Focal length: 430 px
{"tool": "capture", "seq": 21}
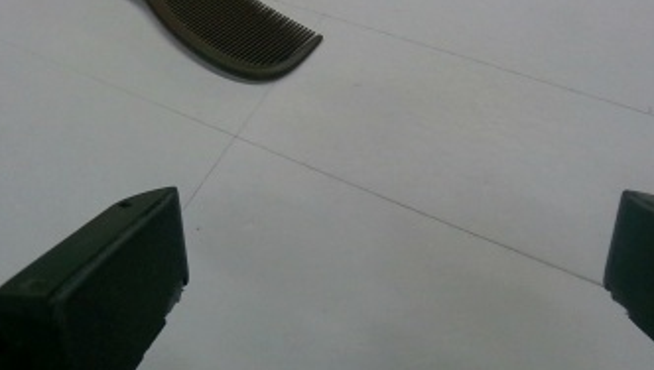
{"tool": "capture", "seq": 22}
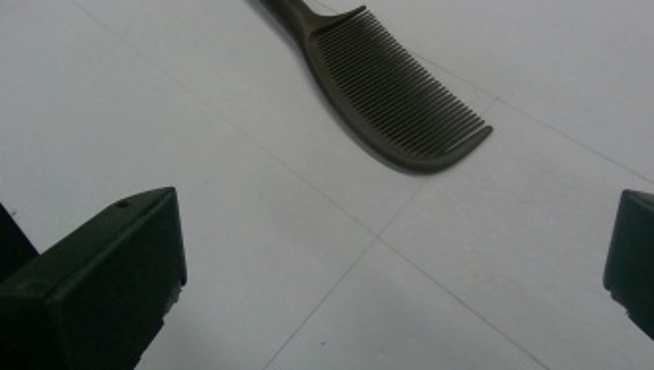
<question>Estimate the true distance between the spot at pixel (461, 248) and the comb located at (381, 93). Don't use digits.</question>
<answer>Eighty-seven millimetres</answer>
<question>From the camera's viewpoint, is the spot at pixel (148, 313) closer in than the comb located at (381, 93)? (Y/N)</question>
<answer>Y</answer>
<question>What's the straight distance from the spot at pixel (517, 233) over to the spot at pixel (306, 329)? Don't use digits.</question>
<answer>Ninety-seven millimetres</answer>
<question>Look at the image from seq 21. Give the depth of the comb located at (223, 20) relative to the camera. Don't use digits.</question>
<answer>Two hundred forty-eight millimetres</answer>
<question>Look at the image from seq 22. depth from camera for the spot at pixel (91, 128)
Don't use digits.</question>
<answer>Two hundred forty-six millimetres</answer>
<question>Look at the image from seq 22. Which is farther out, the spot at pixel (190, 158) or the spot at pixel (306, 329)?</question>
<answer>The spot at pixel (190, 158)</answer>
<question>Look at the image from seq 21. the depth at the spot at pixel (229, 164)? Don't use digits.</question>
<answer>Two hundred nine millimetres</answer>
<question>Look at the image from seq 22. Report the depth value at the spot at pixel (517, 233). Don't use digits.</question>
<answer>One hundred seventy-seven millimetres</answer>
